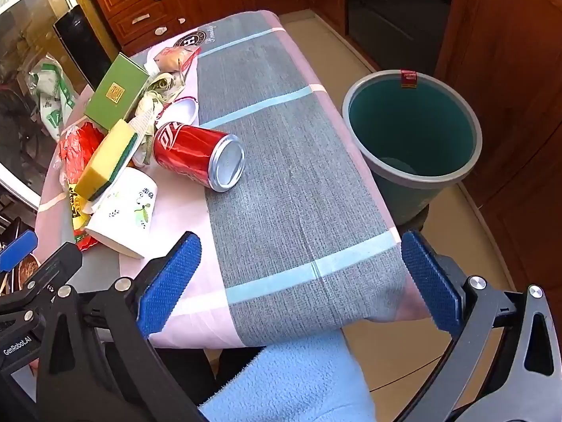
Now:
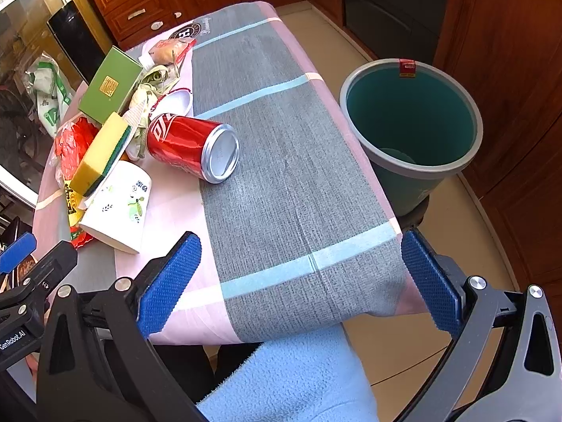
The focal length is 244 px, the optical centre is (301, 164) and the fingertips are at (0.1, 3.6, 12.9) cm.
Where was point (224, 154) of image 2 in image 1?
[231, 163]
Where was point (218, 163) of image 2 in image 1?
[224, 172]
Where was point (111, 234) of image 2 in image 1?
[116, 239]
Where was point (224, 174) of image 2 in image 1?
[230, 183]
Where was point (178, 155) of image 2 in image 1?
[185, 163]
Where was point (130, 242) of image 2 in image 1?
[136, 247]
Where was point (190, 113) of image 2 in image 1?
[196, 122]
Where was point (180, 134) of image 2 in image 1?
[186, 143]
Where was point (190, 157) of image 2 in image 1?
[196, 166]
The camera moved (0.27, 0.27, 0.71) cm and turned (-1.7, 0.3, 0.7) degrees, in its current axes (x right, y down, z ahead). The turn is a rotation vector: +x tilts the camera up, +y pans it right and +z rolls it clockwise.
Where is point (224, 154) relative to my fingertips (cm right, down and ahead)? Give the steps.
In image 1: (231, 163)
Lens distortion: small
With the camera's turn undone = (231, 163) rotated by (1.7, -0.3, -0.7) degrees = (230, 157)
Parallax in x = 230 − 224 = 6 px, too small to triangulate
Estimated depth ≈ 21.9 cm
Right of the camera ≈ -7.1 cm
Down from the camera ≈ -0.9 cm
From the fingertips = (right, down, depth) − fingertips = (-7.1, -0.9, 21.9) − (0.1, 3.6, 12.9) = (-7.2, -4.5, 9.0) cm
Between the fingers? no
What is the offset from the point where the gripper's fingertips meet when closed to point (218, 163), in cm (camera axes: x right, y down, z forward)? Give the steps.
In image 1: (224, 172)
Lens distortion: small
With the camera's turn undone = (224, 172) rotated by (1.7, -0.3, -0.7) degrees = (223, 166)
Parallax in x = 223 − 218 = 5 px, too small to triangulate
Estimated depth ≈ 21.2 cm
Right of the camera ≈ -7.5 cm
Down from the camera ≈ -0.1 cm
From the fingertips = (right, down, depth) − fingertips = (-7.5, -0.1, 21.2) − (0.1, 3.6, 12.9) = (-7.6, -3.7, 8.3) cm
Between the fingers? no
